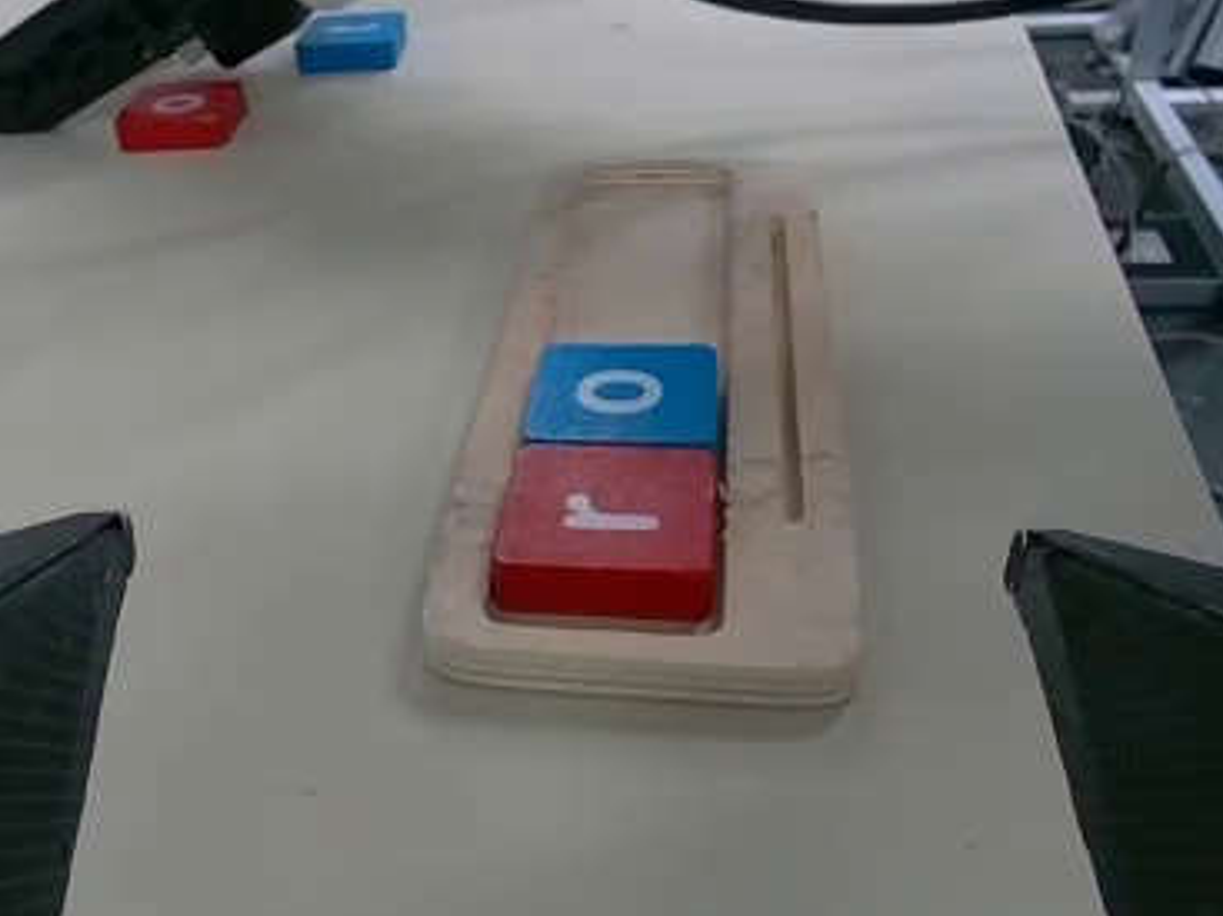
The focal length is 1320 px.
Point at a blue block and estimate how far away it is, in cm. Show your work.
Pixel: (351, 41)
Endpoints: (294, 43), (404, 43)
Size in the image = 404 - 294 = 110 px
Real size ~ 3.3 cm
Depth = focal length * real size / size in the image = 1320 * 3.3 / 110 = 39.6 cm
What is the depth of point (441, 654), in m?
0.182
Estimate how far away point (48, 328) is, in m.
0.279
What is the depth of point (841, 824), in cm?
15.9
